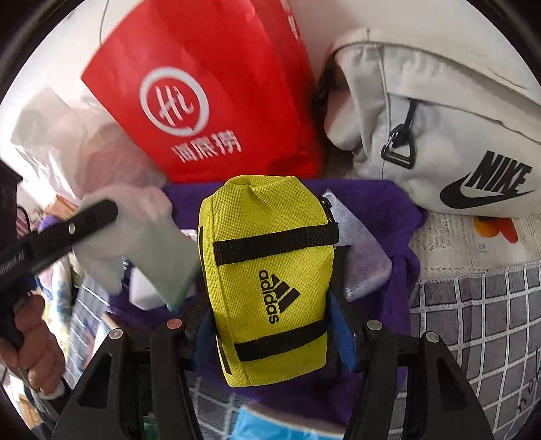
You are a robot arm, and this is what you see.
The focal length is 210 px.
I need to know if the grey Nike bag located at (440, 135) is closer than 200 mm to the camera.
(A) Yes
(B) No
(A) Yes
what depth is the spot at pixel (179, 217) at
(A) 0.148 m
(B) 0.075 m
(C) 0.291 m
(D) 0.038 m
(C) 0.291 m
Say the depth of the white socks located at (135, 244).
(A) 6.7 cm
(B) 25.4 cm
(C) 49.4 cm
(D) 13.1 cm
(D) 13.1 cm
